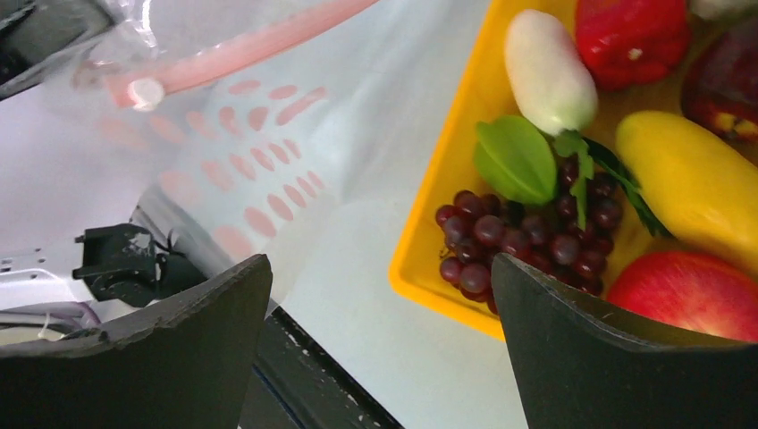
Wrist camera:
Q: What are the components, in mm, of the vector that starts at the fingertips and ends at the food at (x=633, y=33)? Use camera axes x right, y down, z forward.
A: 173, -143, 112
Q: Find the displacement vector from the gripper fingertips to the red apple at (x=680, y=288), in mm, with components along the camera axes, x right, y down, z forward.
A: 154, 20, 47
